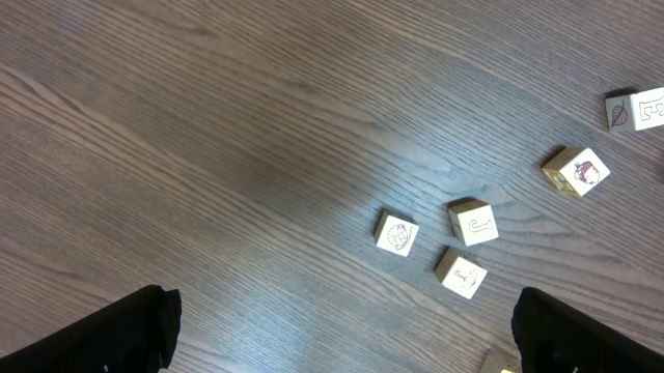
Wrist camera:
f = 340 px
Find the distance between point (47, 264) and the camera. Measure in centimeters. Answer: 34.9
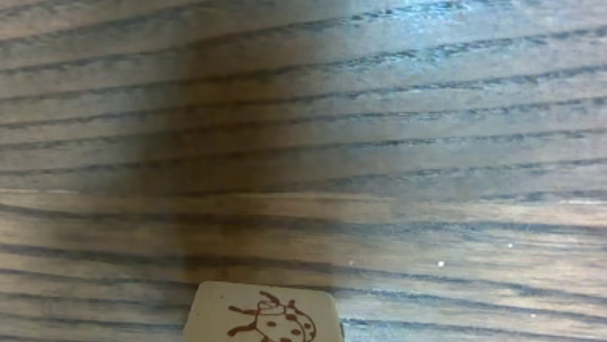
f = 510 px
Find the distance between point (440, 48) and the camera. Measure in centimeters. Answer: 10.2
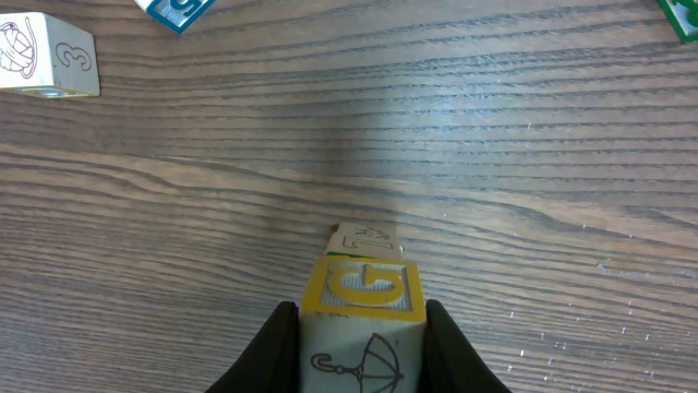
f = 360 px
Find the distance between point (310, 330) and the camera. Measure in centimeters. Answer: 8.2
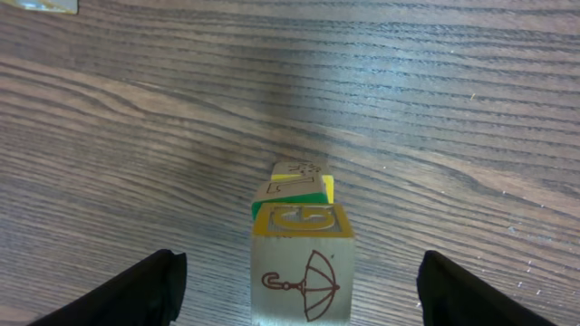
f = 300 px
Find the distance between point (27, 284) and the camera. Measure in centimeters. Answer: 18.9
